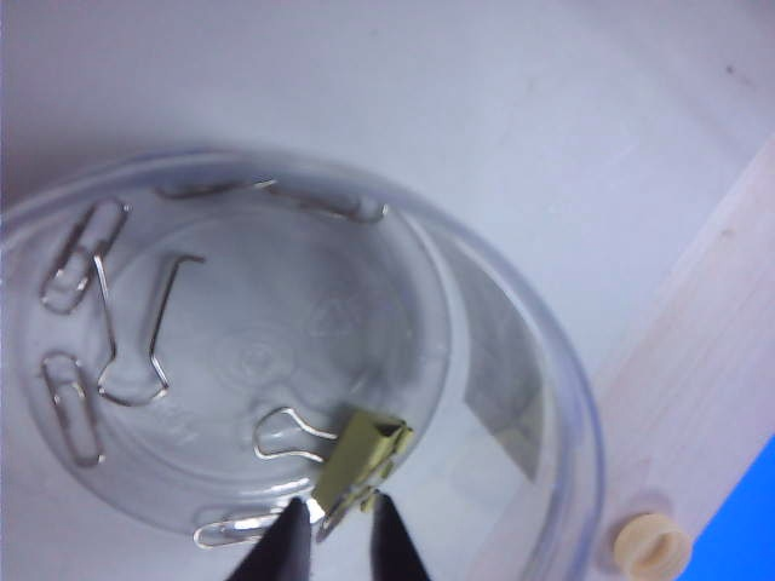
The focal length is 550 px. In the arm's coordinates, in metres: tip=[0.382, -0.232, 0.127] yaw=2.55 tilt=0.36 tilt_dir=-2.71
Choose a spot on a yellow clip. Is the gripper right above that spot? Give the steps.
Yellow clip: pixel (361, 465)
Spot straight below the gripper: (327, 406)
Error right in the image ≈ 0.008 m
Error up in the image ≈ -0.010 m
Image right, in the arm's axes = (cos(yaw), sin(yaw)) = (cos(2.55), sin(2.55)) = (-0.830, 0.558)
Image up, in the arm's axes = (-sin(yaw), cos(yaw)) = (-0.558, -0.830)
Move = error right × image right + error up × image up = 0.008 × (-0.830, 0.558) + (-0.010) × (-0.558, -0.830) = (-0.001, 0.013) m
Target = tip + move = (0.382, -0.232) + (-0.001, 0.013) = (0.381, -0.219) m
Length of the move = √((-0.001)² + 0.013²) = 0.013 m
Lined up (within 0.02 m)? 0.013 < 0.02, so yes
